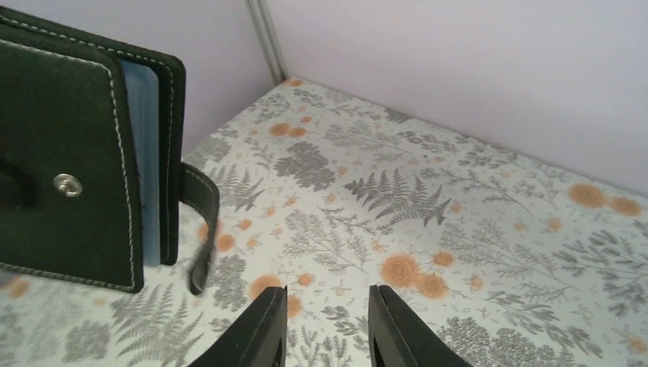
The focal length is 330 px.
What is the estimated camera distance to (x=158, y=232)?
0.459 feet

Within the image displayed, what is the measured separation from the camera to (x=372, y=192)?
49.5cm

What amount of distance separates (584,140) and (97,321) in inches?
27.00

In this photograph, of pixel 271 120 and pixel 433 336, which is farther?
pixel 271 120

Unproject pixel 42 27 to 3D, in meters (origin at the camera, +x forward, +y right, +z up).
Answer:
(0.101, -0.088, 0.049)

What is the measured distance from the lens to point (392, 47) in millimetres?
525

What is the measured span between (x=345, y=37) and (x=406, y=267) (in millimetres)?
408

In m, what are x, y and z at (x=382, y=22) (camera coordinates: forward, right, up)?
(0.508, 0.089, 0.255)

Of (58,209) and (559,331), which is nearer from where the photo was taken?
(58,209)

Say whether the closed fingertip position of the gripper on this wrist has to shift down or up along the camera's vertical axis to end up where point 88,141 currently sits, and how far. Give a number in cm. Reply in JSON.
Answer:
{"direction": "up", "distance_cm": 4.9}

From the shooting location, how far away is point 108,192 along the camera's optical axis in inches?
4.54

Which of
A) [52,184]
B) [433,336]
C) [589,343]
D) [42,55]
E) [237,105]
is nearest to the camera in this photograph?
[433,336]

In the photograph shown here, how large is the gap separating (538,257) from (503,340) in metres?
0.11

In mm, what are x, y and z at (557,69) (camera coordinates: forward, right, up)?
(384, 275, 139)

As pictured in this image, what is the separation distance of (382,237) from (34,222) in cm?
37.2

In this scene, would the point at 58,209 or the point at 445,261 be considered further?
the point at 445,261

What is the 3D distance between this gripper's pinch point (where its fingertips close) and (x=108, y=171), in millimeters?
87

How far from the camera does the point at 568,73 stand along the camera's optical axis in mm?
380

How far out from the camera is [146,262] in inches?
5.72

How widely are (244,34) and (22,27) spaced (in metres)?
0.64

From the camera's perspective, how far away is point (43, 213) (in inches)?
4.77

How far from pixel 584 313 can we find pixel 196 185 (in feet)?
1.32

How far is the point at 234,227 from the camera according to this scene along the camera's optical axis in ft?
1.64

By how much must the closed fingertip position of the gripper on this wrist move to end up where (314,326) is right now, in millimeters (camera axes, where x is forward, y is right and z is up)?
(284, -15, -129)

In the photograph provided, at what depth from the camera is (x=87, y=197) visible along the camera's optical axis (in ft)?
0.38

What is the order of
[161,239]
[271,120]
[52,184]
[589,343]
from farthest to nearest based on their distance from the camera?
1. [271,120]
2. [589,343]
3. [161,239]
4. [52,184]

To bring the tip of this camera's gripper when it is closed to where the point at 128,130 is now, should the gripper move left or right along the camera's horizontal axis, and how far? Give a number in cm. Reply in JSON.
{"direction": "left", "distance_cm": 6.5}
